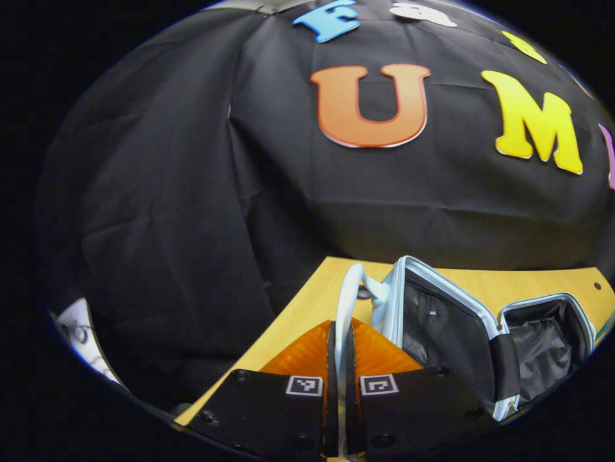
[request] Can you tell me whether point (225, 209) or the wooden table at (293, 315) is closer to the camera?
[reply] wooden table at (293, 315)
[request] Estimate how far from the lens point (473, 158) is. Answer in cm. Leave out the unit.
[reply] 30.1
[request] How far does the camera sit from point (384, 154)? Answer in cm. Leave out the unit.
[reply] 39.6
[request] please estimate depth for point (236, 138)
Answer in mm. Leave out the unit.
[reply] 515
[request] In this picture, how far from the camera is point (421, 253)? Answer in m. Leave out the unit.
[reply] 0.441
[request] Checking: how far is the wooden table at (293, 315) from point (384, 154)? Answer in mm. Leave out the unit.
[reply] 414
